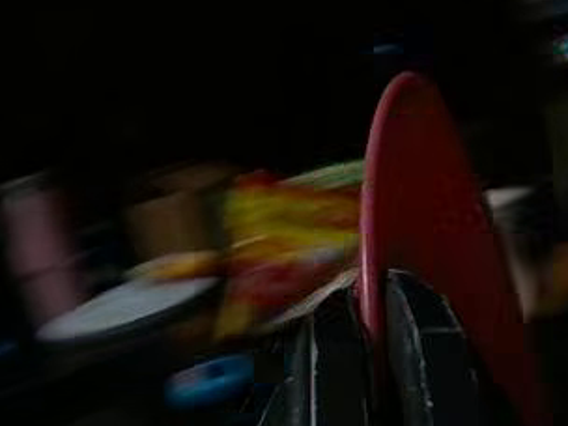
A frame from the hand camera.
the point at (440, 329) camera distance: 9 centimetres
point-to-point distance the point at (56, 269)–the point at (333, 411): 95 centimetres
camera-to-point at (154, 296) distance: 91 centimetres
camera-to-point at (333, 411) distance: 8 centimetres
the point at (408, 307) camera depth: 9 centimetres
